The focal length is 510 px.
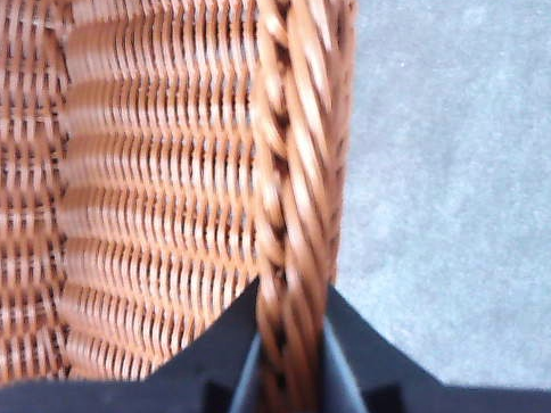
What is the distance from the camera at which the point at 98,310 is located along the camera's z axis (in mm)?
236

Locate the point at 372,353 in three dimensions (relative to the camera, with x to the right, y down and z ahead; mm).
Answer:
(17, 26, 90)

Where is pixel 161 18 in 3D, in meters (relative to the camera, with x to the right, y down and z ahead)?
(-0.045, -0.075, 0.204)

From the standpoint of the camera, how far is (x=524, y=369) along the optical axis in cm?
23.2

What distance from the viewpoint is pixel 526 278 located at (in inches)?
9.20

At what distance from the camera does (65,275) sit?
0.26m

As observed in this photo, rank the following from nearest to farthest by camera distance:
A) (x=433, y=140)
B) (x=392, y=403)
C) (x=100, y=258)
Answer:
(x=392, y=403) → (x=100, y=258) → (x=433, y=140)

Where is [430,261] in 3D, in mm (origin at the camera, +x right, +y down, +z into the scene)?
(78, 27, 255)

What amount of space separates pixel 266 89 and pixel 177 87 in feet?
0.36

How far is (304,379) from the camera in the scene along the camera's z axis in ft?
0.34

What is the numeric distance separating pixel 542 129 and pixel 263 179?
0.18 m

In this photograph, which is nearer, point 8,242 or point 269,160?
point 269,160

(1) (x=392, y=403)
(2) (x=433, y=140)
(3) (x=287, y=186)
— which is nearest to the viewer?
(1) (x=392, y=403)

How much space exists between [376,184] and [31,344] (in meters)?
0.18

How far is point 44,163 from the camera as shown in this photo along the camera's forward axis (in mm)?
246

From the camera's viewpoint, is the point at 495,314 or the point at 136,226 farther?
the point at 495,314

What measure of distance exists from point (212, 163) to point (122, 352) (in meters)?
0.10

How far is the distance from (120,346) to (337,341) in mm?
157

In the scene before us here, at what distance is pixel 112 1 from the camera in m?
0.22

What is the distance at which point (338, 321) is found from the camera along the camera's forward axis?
10.2 cm

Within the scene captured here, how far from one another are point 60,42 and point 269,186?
19.1cm

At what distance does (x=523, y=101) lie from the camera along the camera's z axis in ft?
0.78

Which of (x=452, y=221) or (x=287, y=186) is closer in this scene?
(x=287, y=186)
